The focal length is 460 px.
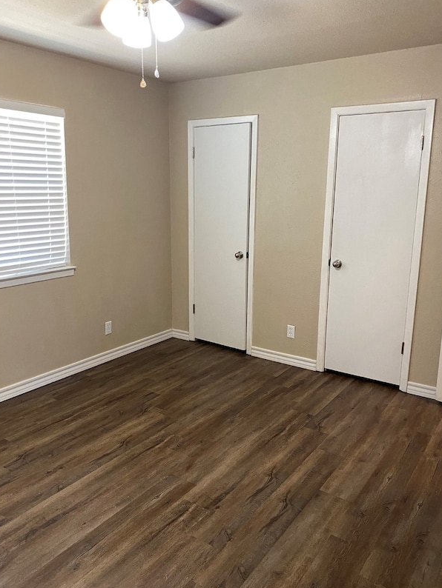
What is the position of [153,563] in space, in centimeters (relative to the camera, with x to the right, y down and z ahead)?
(-29, 113, 195)

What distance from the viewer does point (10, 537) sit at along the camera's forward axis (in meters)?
2.08

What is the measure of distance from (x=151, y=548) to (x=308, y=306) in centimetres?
241

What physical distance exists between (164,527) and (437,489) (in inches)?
56.5

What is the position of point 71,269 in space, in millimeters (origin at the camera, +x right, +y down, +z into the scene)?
(-1202, -194, 3710)

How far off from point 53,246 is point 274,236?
1.82m

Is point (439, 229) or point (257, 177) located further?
point (257, 177)

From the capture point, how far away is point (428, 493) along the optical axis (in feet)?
7.96

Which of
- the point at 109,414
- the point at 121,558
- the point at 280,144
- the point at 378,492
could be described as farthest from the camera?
the point at 280,144

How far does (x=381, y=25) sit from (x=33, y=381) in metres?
3.37

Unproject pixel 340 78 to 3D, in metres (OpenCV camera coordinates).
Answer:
(0.90, -1.63, 3.48)

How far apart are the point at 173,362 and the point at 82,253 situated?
1254mm

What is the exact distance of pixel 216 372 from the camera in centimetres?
396

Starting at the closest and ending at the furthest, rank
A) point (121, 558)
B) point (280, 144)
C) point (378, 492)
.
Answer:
point (121, 558), point (378, 492), point (280, 144)

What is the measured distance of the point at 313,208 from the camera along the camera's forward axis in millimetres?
3770

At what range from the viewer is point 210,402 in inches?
135

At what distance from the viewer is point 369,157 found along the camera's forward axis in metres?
3.45

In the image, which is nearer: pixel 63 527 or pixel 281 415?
pixel 63 527

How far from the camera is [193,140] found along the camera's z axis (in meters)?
4.34

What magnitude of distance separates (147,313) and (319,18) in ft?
9.60

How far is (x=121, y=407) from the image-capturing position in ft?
10.9

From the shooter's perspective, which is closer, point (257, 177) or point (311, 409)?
point (311, 409)

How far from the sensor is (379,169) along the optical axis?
3.43 metres
